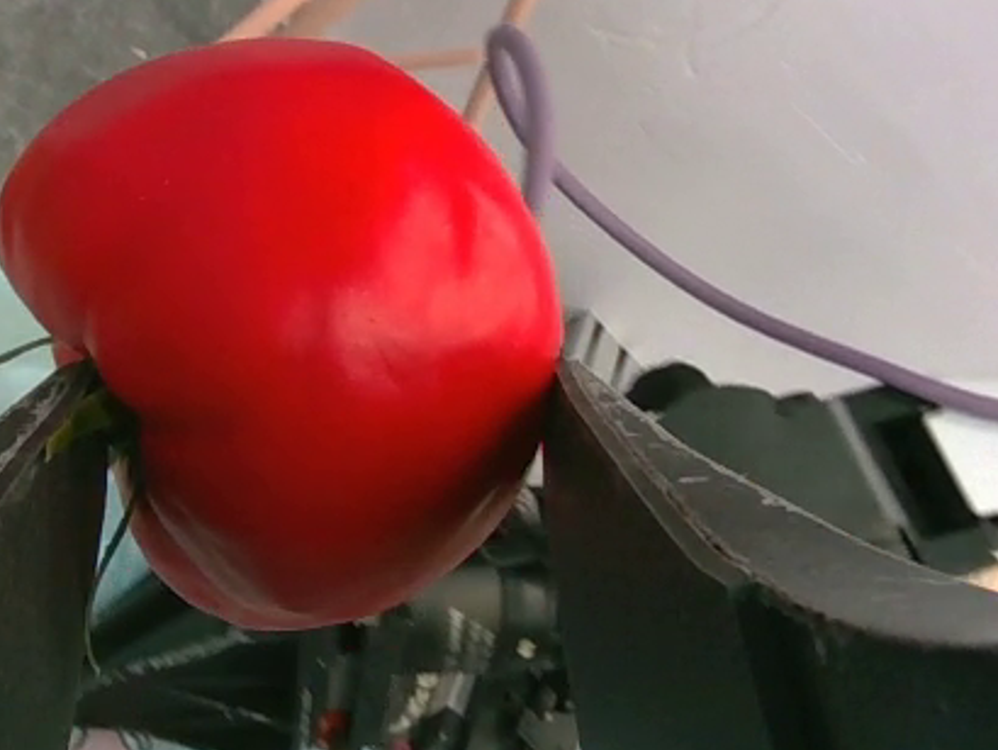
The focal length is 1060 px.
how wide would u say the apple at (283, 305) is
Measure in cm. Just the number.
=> 5.8
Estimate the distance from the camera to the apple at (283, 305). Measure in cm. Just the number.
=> 12.2
